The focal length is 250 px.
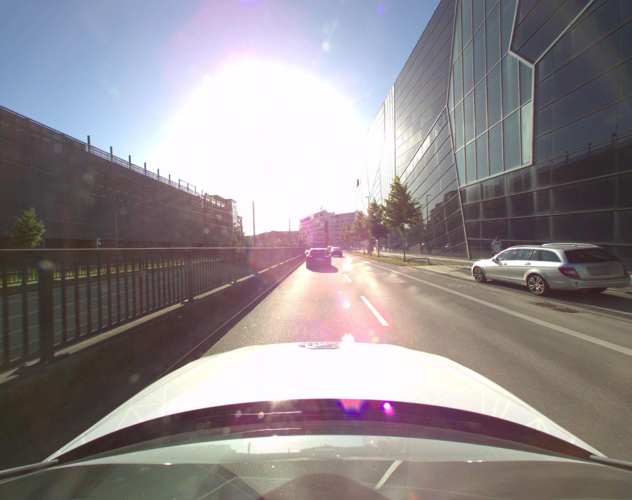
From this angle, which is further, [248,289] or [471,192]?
[471,192]

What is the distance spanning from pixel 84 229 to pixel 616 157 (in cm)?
7002

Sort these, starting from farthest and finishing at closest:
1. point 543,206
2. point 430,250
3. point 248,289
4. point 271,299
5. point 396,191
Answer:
point 430,250 → point 396,191 → point 543,206 → point 248,289 → point 271,299

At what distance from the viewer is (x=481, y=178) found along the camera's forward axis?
1772 centimetres

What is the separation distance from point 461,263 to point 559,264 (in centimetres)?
939

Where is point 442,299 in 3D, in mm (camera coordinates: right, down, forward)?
(3408, 1314, 6787)

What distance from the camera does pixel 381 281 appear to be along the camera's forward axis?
33.1 ft

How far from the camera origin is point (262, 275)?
31.9 ft

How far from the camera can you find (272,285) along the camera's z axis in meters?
8.95

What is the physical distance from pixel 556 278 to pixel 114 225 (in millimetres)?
71154

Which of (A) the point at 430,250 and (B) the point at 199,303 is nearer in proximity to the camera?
(B) the point at 199,303

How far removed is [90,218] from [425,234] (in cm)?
6193

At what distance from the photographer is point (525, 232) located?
556 inches

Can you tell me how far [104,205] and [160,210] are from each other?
18.2 metres

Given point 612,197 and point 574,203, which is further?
point 574,203

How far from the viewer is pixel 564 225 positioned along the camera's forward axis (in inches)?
466

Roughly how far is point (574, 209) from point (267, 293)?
1402 cm

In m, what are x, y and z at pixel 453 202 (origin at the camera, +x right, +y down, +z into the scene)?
(11.75, -4.01, 21.43)

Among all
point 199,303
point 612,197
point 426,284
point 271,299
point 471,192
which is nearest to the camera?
point 199,303

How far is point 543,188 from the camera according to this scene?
12.8m

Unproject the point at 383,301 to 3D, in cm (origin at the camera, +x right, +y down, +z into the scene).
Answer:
(181, 137, 673)

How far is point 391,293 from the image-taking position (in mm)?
7807

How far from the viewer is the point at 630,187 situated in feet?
30.4
